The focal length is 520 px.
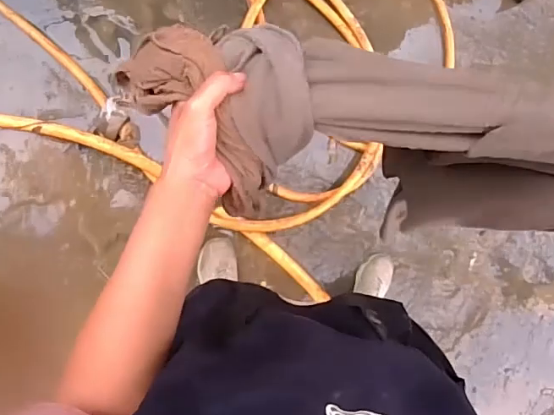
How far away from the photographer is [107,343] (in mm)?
377

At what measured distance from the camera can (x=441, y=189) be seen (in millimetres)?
511

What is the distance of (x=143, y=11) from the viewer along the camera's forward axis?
128.4 centimetres

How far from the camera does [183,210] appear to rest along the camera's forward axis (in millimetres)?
417

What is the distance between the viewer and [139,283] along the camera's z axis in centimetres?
39.6

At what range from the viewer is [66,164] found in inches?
50.17

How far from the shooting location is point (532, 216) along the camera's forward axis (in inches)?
15.74

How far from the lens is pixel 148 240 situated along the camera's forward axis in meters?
0.406

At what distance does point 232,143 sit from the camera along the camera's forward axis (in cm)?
45.1
